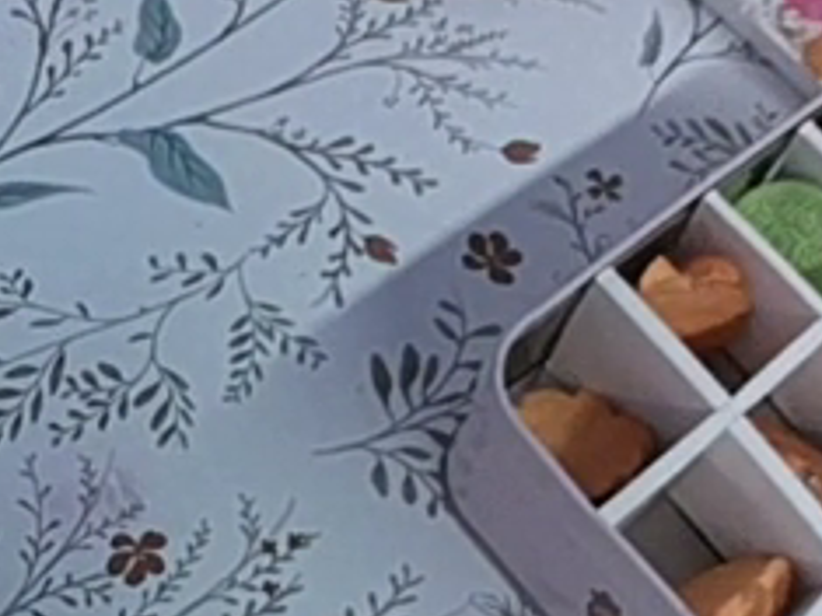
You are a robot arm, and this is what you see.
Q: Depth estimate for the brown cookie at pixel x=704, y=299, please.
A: 27.7 centimeters
